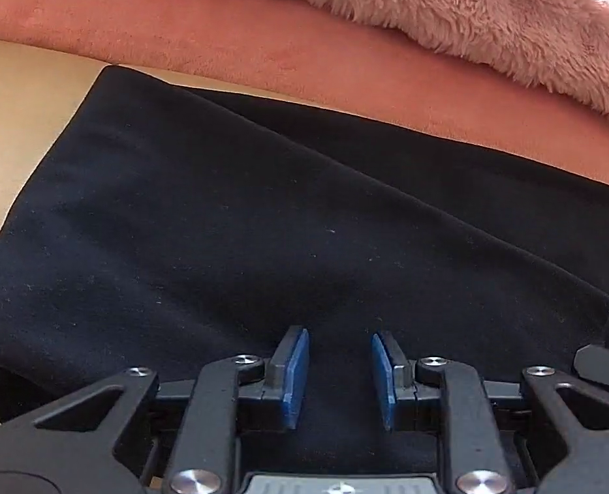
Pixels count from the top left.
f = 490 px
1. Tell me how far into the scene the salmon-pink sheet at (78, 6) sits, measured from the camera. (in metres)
~0.241 m
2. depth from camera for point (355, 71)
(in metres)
~0.286 m
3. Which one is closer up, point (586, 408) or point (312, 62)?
point (586, 408)
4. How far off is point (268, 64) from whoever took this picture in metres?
~0.267 m
